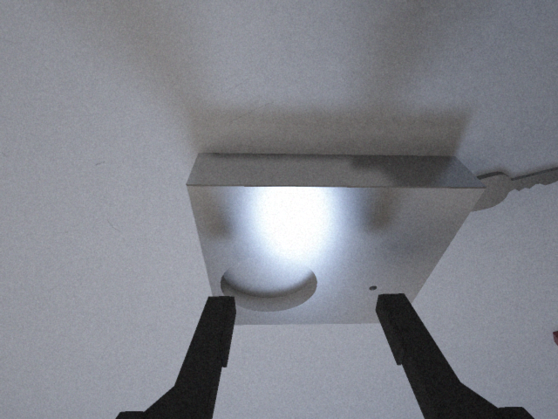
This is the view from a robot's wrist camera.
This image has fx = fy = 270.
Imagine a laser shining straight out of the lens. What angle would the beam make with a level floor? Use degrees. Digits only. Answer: 49
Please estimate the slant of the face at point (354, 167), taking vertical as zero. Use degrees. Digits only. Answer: 0
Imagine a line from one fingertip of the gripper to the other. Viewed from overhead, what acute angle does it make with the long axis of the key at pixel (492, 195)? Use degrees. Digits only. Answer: 17
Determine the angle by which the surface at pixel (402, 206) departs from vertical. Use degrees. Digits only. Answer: 90
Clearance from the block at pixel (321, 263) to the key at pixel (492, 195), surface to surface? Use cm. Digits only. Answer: 1.2
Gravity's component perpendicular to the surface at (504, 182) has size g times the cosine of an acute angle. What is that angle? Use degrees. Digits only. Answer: 0
